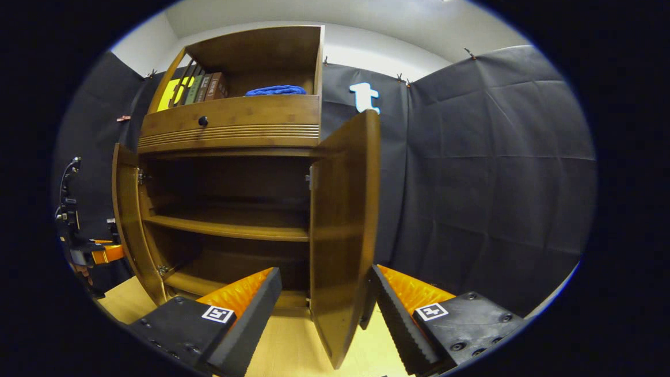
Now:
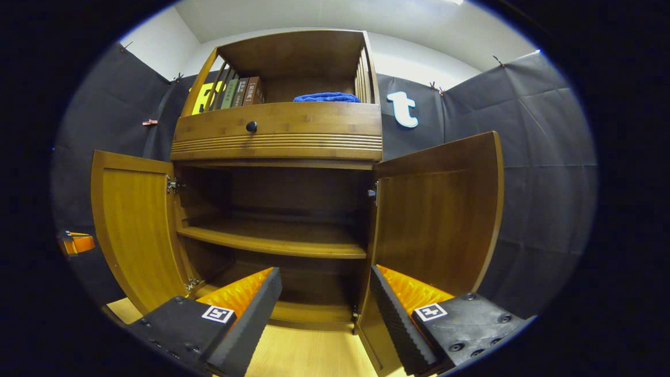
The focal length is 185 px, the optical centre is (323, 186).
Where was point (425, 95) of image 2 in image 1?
[391, 86]
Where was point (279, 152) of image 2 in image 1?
[225, 143]
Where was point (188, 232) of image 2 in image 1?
[155, 220]
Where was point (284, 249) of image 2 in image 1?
[234, 232]
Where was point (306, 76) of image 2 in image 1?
[268, 69]
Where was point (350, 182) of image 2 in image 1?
[305, 170]
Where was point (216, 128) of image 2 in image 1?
[175, 123]
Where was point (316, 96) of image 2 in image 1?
[266, 90]
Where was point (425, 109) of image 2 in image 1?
[388, 99]
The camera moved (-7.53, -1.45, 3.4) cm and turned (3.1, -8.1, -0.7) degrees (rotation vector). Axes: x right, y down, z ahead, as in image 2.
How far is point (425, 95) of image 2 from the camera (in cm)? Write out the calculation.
Same point in image 1: (391, 86)
Lens distortion: too large to triangulate
Depth: about 97.1 cm
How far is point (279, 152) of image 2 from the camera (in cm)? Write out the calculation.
Same point in image 1: (225, 143)
Lens distortion: too large to triangulate
Depth: about 35.7 cm
